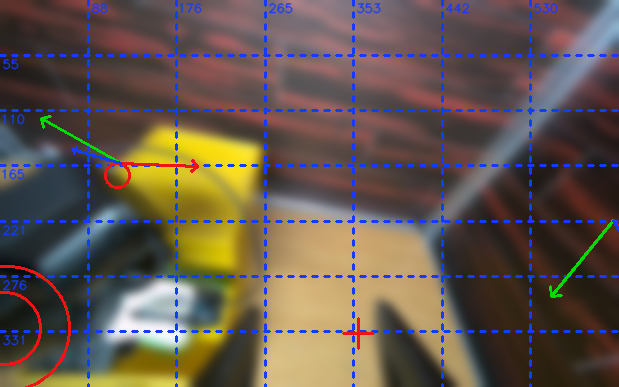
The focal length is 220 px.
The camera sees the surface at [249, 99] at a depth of 460mm.
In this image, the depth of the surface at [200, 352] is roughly 320mm.
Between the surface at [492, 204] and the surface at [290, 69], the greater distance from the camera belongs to the surface at [492, 204].
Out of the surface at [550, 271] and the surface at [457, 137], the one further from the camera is the surface at [457, 137].
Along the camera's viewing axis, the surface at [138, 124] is 527mm out.
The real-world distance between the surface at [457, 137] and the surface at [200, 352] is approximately 627mm.
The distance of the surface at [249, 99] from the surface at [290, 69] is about 105mm.
